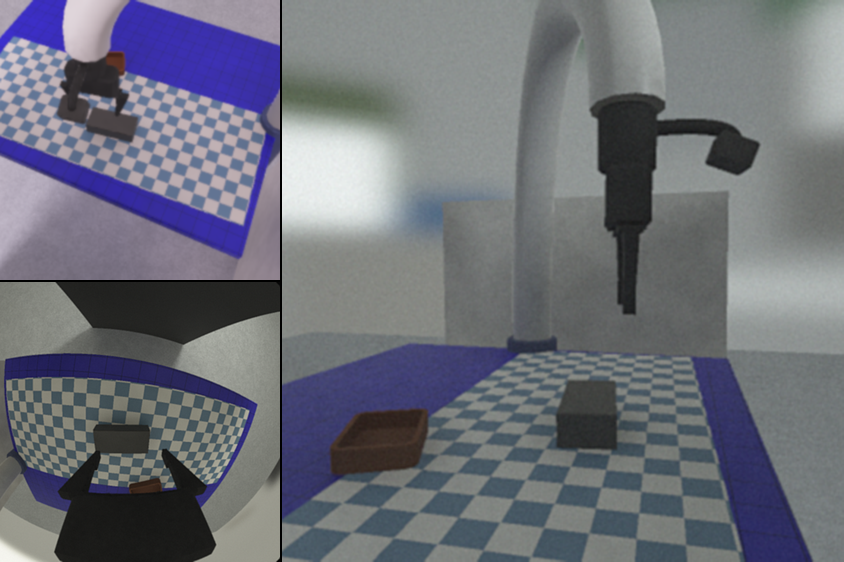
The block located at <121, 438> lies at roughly 23.5 centimetres from the camera.
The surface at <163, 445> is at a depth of 28.7 centimetres.
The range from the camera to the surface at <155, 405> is 25.1 centimetres.
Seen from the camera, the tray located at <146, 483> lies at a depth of 31.1 centimetres.
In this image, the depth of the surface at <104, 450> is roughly 24.1 centimetres.
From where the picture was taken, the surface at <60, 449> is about 26.6 centimetres away.
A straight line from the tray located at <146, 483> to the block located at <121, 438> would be 16.4 centimetres long.
